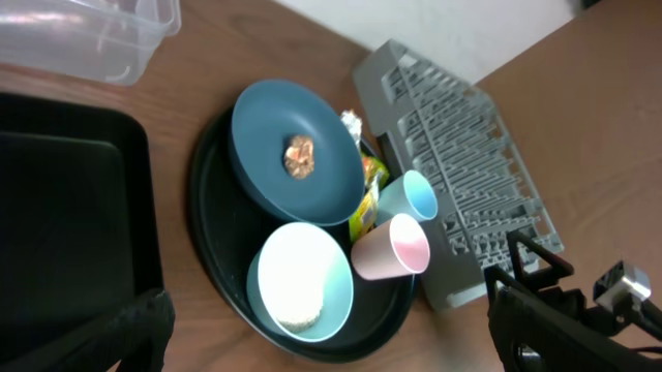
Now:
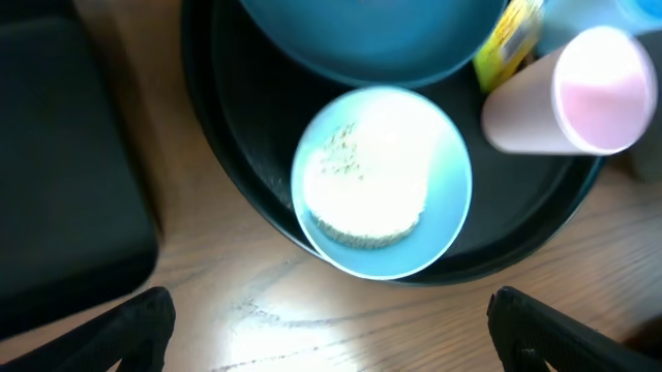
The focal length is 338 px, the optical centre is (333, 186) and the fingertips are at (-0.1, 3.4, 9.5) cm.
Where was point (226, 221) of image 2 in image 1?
[187, 301]
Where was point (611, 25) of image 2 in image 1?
[408, 215]
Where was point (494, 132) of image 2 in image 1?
[358, 266]
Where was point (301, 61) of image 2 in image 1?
[271, 201]
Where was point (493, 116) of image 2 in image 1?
[357, 256]
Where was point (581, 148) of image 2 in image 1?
[406, 268]
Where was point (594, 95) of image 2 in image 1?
[406, 247]
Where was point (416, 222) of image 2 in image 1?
[318, 316]
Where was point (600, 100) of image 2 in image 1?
[409, 249]
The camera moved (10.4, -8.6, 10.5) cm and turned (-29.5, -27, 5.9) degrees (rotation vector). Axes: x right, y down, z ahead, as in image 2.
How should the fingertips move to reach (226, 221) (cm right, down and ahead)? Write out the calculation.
Match in image 1: (187, 301)
Lens distortion: small
With the camera's turn undone = (187, 301) rotated by (29.5, 27, -5.9) degrees = (362, 122)
Disparity in x = 362 - 226 = 136 px
Pixels from centre = 362 - 333 = 29 px
Depth = (focal length * move right - pixels from centre * move ahead) / disparity = (338 * 10.4 - 29 * 10.5) / 136 = (3515.2 - 304.5) / 136 = 3210.7 / 136 = 23.6 cm
Right of the camera = (x - centre x) * depth / focal length = (226 - 333) * 23.6 / 338 = -7.5 cm
Down from the camera = (y - centre y) * depth / focal length = (221 - 186) * 23.6 / 338 = 2.4 cm
From the fingertips = (right, down, depth) - fingertips = (-7.5, 2.4, 23.6) - (-0.1, 3.4, 9.5) = (-7.4, -1.0, 14.1) cm
Between the fingers? no
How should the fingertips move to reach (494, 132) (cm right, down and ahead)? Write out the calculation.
Match in image 1: (358, 266)
Lens distortion: small
With the camera's turn undone = (358, 266) rotated by (29.5, 27, -5.9) degrees = (544, 69)
Disparity in y = 69 - 132 = -63 px
Pixels from centre = 69 - 186 = -117 px
Depth = (focal length * move down - pixels from centre * move ahead) / disparity = (338 * (-8.6) - (-117) * 10.5) / (-63) = (-2906.8 - (-1228.5)) / (-63) = -1678.3 / (-63) = 26.6 cm
Right of the camera = (x - centre x) * depth / focal length = (494 - 333) * 26.6 / 338 = 12.7 cm
Down from the camera = (y - centre y) * depth / focal length = (132 - 186) * 26.6 / 338 = -4.2 cm
From the fingertips = (right, down, depth) - fingertips = (12.7, -4.2, 26.6) - (-0.1, 3.4, 9.5) = (12.8, -7.6, 17.1) cm
Between the fingers? no
